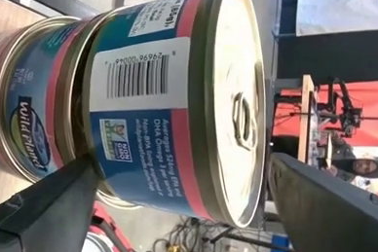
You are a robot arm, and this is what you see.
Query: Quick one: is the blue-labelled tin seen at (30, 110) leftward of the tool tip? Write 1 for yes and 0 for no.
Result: 1
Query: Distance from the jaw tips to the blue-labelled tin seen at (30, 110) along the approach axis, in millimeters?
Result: 11 mm more.
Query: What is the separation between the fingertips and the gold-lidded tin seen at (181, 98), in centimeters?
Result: The gap is 3.3 cm.
